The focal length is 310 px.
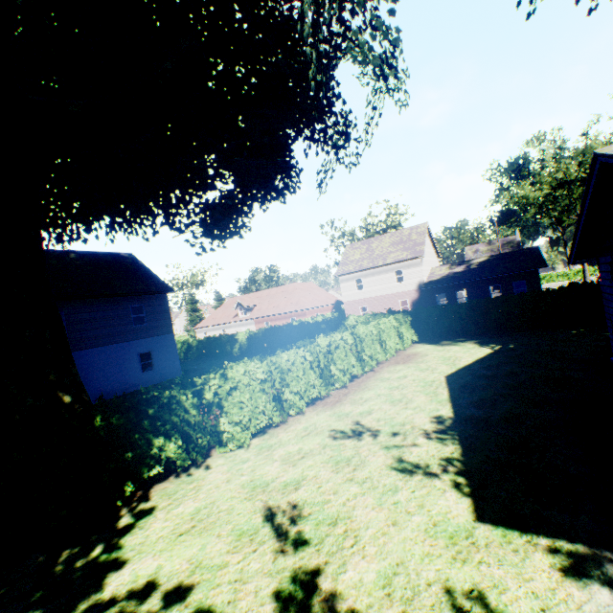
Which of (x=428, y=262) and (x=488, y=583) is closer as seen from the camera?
(x=488, y=583)

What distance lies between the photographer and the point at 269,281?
208 ft

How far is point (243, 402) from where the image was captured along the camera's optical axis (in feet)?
30.2

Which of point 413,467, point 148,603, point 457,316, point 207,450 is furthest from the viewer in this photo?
point 457,316

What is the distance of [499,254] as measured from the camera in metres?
33.6

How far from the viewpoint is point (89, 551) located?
18.4 ft

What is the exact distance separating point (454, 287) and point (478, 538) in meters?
31.0

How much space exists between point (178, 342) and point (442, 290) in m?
30.6

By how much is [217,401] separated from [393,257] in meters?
31.3

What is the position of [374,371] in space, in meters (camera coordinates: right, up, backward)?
(3.37, -3.18, -15.06)

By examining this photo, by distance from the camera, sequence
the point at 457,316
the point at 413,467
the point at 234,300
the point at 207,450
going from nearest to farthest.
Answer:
1. the point at 413,467
2. the point at 207,450
3. the point at 457,316
4. the point at 234,300

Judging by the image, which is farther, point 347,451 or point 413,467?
point 347,451

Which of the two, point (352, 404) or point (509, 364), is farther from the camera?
point (509, 364)

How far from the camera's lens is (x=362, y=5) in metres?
7.30

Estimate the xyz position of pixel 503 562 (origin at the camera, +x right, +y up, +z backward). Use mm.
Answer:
(2544, -3311, -3961)

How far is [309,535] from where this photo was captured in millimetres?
5023

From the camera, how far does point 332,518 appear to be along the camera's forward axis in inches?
210

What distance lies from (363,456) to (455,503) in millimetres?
2370

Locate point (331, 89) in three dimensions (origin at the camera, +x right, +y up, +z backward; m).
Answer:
(1.27, 10.88, -15.38)

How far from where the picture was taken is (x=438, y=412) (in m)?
8.93

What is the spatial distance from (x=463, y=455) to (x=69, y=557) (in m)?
7.80

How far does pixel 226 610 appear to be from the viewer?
399 cm

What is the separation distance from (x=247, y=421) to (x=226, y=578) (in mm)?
4592
